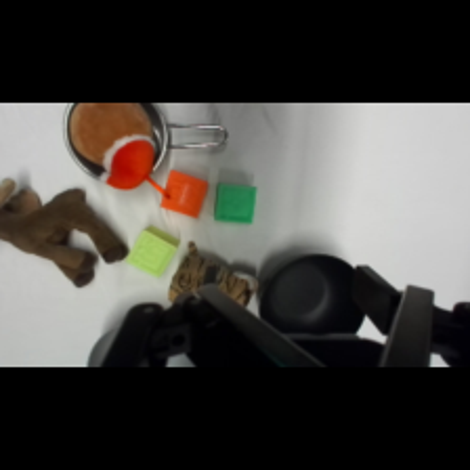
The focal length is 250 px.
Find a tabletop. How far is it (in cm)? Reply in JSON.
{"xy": [357, 179], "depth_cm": 43.0}
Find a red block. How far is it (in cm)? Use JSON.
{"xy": [185, 194], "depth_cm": 35.9}
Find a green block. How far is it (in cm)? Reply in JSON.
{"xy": [236, 202], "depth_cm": 38.2}
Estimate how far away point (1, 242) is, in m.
0.392
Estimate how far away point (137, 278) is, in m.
0.423
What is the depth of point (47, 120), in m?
0.367
